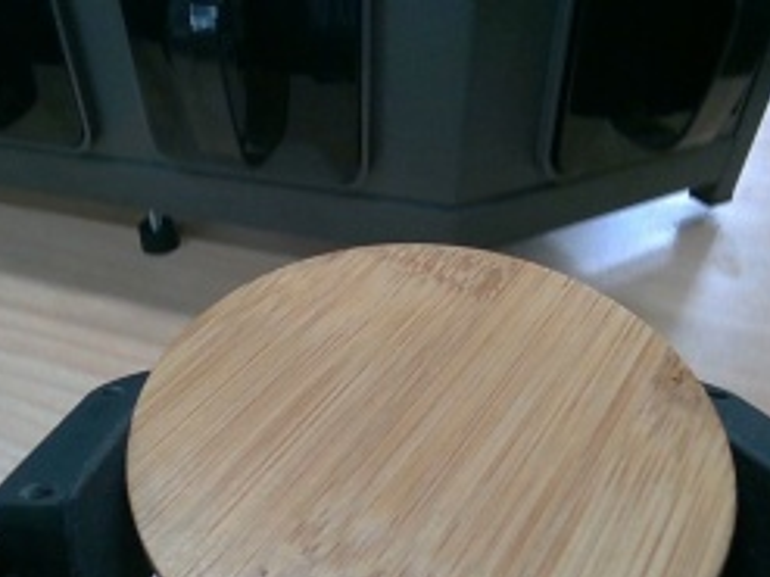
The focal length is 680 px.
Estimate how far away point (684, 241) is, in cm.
27.6
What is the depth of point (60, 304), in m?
0.262
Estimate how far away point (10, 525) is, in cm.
6.6
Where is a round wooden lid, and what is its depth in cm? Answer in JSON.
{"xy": [431, 466], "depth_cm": 7.1}
